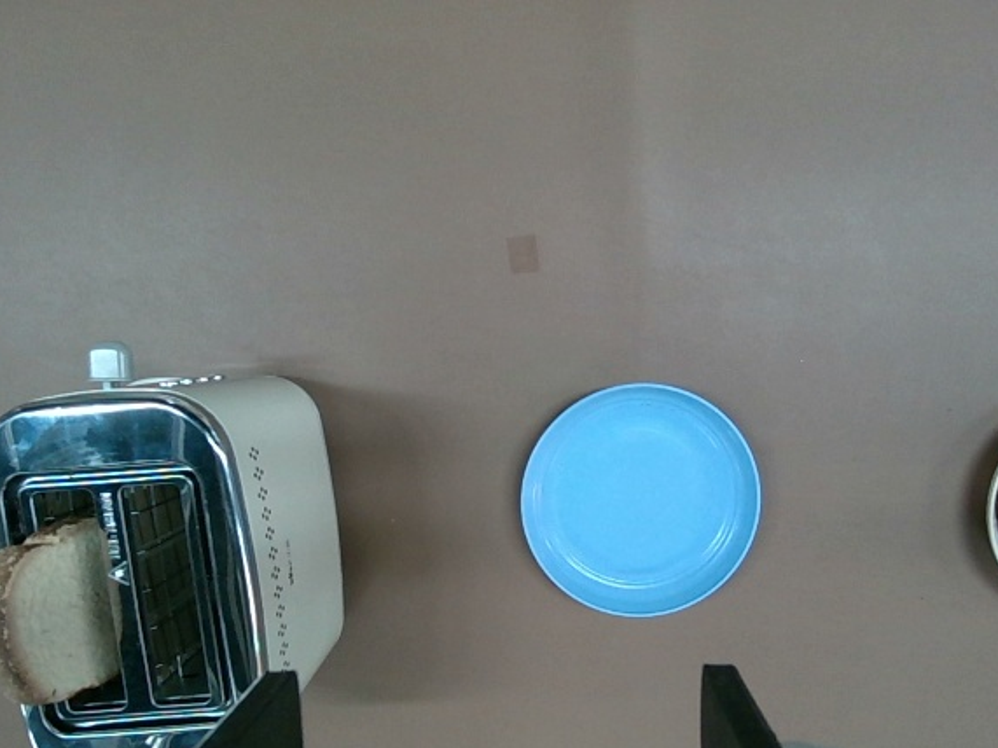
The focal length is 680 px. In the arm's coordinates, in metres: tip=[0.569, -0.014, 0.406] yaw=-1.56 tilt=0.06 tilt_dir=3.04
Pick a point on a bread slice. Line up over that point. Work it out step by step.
Bread slice: at (51, 598)
Where the gripper would land: (540, 428)
Error right in the image ≈ -0.277 m
Error up in the image ≈ -0.062 m
Image right, in the arm's axes = (cos(yaw), sin(yaw)) = (cos(-1.56), sin(-1.56)) = (0.011, -1.000)
Image up, in the arm's axes = (-sin(yaw), cos(yaw)) = (1.000, 0.011)
Move = error right × image right + error up × image up = -0.277 × (0.011, -1.000) + (-0.062) × (1.000, 0.011) = (-0.065, 0.276) m
Goal = tip + move = (0.569, -0.014) + (-0.065, 0.276) = (0.504, 0.262) m
Length of the move = √((-0.065)² + 0.276²) = 0.284 m
Lined up before moving (within 0.02 m)? 0.284 ≥ 0.02, so no
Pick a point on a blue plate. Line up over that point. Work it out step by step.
Blue plate: at (642, 484)
Where the gripper would land: (540, 428)
Error right in the image ≈ 0.085 m
Error up in the image ≈ -0.049 m
Image right, in the arm's axes = (cos(yaw), sin(yaw)) = (cos(-1.56), sin(-1.56)) = (0.011, -1.000)
Image up, in the arm's axes = (-sin(yaw), cos(yaw)) = (1.000, 0.011)
Move = error right × image right + error up × image up = 0.085 × (0.011, -1.000) + (-0.049) × (1.000, 0.011) = (-0.048, -0.086) m
Goal = tip + move = (0.569, -0.014) + (-0.048, -0.086) = (0.521, -0.100) m
Length of the move = √((-0.048)² + (-0.086)²) = 0.098 m
Lined up before moving (within 0.02 m)? 0.098 ≥ 0.02, so no
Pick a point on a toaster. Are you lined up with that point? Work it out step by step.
Toaster: at (200, 472)
Where the gripper would land: (540, 428)
Error right in the image ≈ -0.195 m
Error up in the image ≈ 0.005 m, ignoring height (the point only appears below the landing spot because of the viewpoint)
Image right, in the arm's axes = (cos(yaw), sin(yaw)) = (cos(-1.56), sin(-1.56)) = (0.011, -1.000)
Image up, in the arm's axes = (-sin(yaw), cos(yaw)) = (1.000, 0.011)
Move = error right × image right + error up × image up = -0.195 × (0.011, -1.000) + 0.005 × (1.000, 0.011) = (0.003, 0.195) m
Goal = tip + move = (0.569, -0.014) + (0.003, 0.195) = (0.572, 0.181) m
Length of the move = √(0.003² + 0.195²) = 0.195 m
Lined up (within 0.02 m)? 0.195 ≥ 0.02, so no
